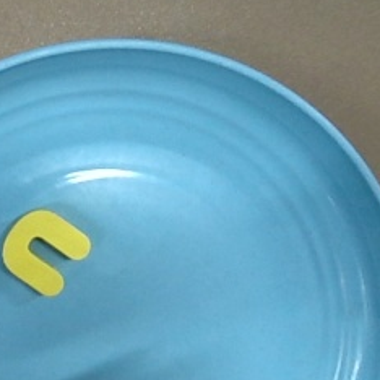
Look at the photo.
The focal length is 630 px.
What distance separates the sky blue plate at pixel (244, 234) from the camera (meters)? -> 0.218 m
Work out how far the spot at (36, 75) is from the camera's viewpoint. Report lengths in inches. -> 7.1 in
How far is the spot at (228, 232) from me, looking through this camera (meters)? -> 0.217 m
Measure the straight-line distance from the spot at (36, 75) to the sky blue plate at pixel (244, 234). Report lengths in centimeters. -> 8.8 cm
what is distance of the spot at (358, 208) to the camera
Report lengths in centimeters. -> 21.4 cm
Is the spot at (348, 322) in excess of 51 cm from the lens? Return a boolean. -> false
